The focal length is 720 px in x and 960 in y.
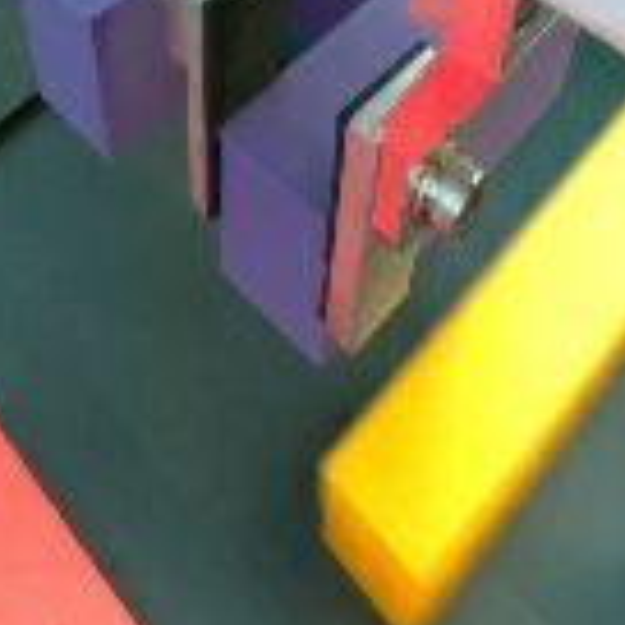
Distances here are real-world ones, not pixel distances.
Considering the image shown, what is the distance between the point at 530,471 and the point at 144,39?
5.72 inches

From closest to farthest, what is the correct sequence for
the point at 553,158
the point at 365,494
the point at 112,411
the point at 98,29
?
the point at 98,29 → the point at 365,494 → the point at 112,411 → the point at 553,158

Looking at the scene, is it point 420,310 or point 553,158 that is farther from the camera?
point 553,158

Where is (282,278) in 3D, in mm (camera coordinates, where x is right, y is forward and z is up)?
(-7, 155, 5)

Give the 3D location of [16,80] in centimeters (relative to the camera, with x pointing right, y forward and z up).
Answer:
(-12.9, 30.8, 7.6)

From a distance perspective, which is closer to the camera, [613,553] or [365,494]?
[365,494]

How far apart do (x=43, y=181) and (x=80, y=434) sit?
0.098 metres

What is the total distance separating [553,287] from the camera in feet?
0.750

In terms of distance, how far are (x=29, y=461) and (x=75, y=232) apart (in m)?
0.079

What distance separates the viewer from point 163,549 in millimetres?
226

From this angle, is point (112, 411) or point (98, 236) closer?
point (112, 411)

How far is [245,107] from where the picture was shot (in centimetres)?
15.5

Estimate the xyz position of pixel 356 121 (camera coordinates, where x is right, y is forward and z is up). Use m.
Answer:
(0.007, 0.119, 0.023)

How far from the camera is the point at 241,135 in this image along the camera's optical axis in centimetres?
14.9

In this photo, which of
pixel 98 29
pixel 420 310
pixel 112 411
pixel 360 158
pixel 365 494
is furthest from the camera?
pixel 420 310

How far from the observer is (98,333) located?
26.4cm

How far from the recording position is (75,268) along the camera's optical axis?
278 millimetres

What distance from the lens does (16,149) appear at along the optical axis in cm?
30.8

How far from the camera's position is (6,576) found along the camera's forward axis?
6.51 inches

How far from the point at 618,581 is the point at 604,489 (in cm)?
2.4

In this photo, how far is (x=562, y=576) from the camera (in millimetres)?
225

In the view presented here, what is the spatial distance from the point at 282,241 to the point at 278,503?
103mm

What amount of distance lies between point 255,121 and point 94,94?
53mm
